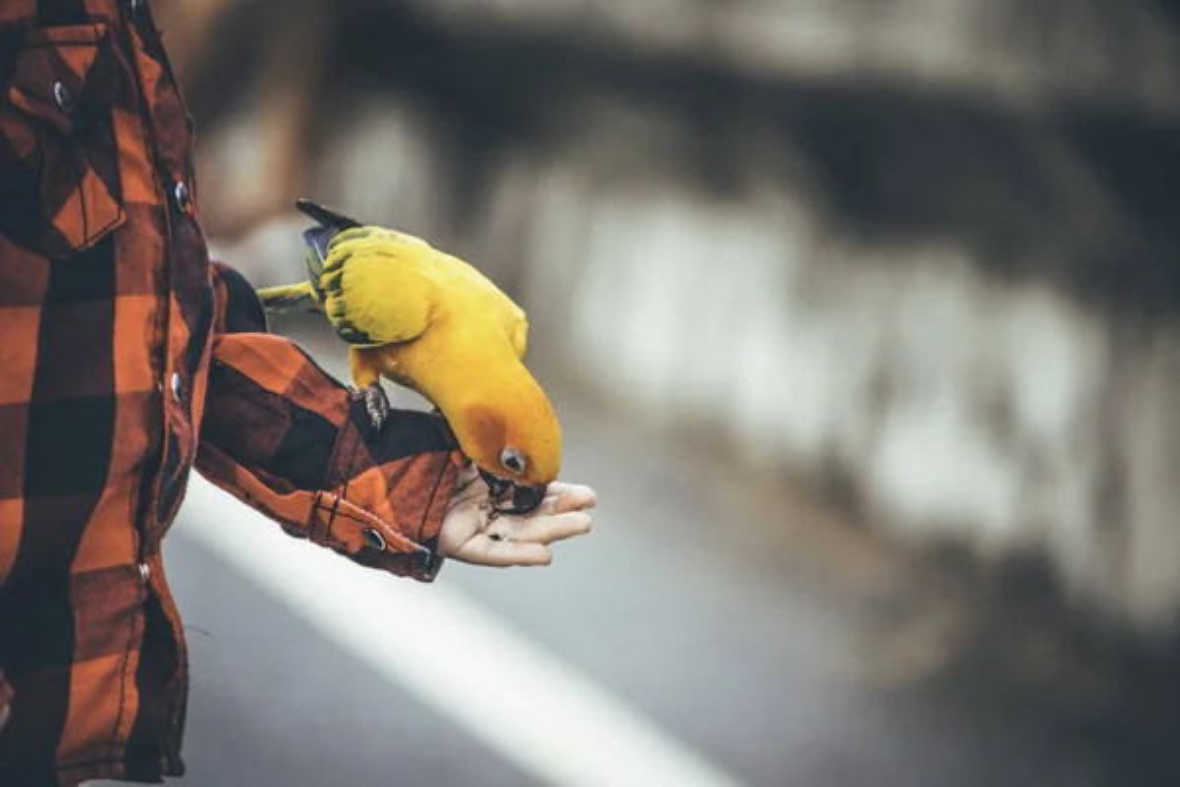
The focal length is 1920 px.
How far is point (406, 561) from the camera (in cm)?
99.3
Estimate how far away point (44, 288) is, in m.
0.84
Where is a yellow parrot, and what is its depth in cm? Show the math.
Position in the image: (431, 347)
Edges: (297, 205), (557, 473)
Span in the image = √((557 - 297)² + (473 - 205)²) = 373 px
Actual span ≈ 21.0 cm
Distance from the camera = focal length · actual span / span in the image = 1920 · 21.0 / 373 = 108.1 cm
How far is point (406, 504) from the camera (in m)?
0.99
